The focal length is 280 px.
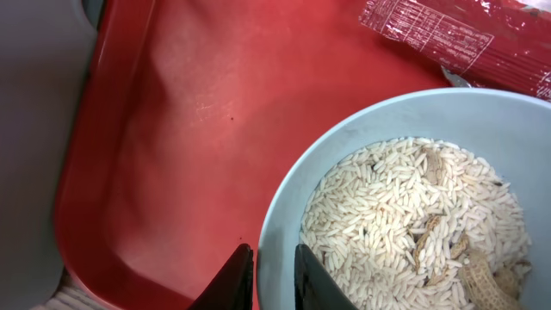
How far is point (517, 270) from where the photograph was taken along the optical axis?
108mm

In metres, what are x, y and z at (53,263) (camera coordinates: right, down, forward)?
(-0.127, 0.063, 0.160)

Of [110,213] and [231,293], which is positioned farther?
[110,213]

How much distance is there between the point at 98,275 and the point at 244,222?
0.087 meters

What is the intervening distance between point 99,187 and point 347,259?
140 millimetres

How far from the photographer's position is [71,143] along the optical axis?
0.482 ft

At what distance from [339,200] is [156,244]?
0.105 meters

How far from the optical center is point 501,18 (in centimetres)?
9.8

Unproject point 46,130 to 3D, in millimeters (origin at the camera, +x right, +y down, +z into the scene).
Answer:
(-110, -12, 135)

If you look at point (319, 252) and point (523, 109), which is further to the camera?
point (319, 252)

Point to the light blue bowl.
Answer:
(361, 113)

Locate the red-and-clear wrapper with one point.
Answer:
(456, 34)

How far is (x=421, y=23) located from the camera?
11.2 centimetres

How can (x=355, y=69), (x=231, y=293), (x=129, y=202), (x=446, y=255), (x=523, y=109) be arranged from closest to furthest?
1. (x=231, y=293)
2. (x=523, y=109)
3. (x=446, y=255)
4. (x=355, y=69)
5. (x=129, y=202)

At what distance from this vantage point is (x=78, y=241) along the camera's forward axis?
15.4cm

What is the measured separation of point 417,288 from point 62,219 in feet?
0.582

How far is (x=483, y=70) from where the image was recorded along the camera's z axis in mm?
107

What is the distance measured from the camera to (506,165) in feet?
0.345

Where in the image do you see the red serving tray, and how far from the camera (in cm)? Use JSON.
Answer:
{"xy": [172, 129], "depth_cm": 15.5}

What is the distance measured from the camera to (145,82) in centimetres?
15.8
